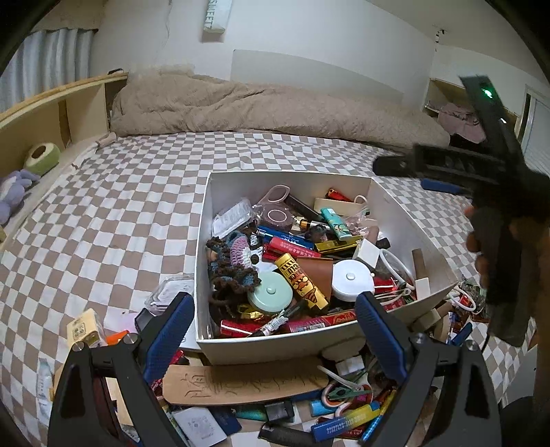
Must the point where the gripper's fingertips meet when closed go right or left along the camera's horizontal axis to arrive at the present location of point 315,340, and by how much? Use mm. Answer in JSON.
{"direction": "right", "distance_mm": 36}

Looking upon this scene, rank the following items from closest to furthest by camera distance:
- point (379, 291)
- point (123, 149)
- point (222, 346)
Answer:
point (222, 346)
point (379, 291)
point (123, 149)

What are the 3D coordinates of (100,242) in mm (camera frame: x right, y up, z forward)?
(-315, -12, 291)

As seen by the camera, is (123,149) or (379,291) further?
(123,149)

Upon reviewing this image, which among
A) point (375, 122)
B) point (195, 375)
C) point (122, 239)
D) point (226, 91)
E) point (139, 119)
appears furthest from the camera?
point (375, 122)

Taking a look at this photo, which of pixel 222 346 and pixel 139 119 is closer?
pixel 222 346

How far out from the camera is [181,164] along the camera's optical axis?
54.0 cm

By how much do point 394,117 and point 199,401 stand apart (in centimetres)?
131.6

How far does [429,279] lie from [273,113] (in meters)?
0.857

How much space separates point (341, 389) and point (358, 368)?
3.3 centimetres

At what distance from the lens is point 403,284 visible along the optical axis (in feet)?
0.729

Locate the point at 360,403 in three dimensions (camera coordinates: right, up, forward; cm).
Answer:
(10.0, -19.1, 16.9)

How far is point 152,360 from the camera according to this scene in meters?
0.061

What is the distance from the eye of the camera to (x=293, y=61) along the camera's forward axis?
85.5 centimetres

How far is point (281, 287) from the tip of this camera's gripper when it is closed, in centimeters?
9.5

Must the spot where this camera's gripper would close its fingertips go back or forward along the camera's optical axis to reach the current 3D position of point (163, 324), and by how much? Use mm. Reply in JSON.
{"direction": "back", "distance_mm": 52}

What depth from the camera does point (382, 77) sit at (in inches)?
37.17

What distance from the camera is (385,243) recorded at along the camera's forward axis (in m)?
0.305

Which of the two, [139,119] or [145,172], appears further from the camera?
[139,119]

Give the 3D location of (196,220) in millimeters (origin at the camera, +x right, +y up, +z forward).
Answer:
(-147, 30, 386)

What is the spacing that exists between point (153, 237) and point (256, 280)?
0.776 ft

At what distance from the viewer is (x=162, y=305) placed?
21.9cm

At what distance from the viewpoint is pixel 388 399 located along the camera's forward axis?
166 millimetres

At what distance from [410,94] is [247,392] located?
1.768m

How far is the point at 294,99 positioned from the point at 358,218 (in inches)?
31.02

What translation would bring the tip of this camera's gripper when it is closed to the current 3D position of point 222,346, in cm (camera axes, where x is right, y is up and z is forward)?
(-3.6, -4.5, 0.4)

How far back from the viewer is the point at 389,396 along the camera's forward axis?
169mm
